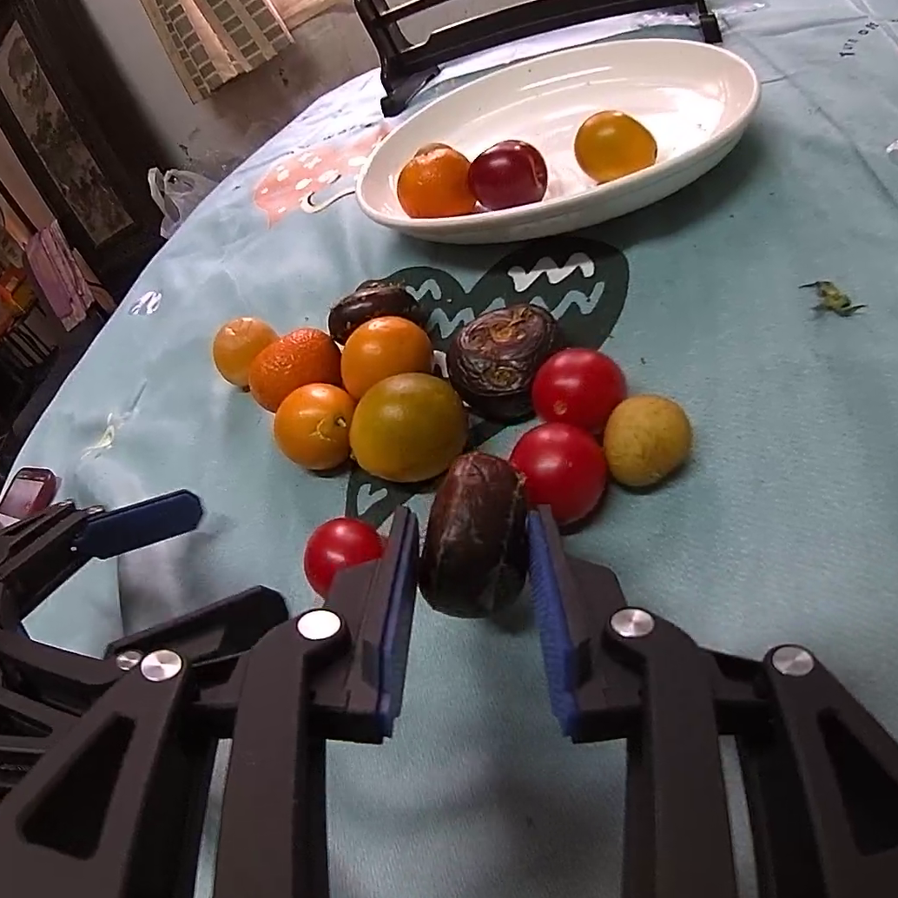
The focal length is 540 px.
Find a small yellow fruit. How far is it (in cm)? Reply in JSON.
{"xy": [645, 430], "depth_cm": 14.5}
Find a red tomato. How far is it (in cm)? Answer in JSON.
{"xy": [563, 465], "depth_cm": 14.2}
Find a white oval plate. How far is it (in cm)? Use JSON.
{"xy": [693, 93], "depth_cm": 28.8}
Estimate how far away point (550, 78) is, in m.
0.37
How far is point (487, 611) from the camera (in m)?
0.12
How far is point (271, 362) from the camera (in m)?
0.22
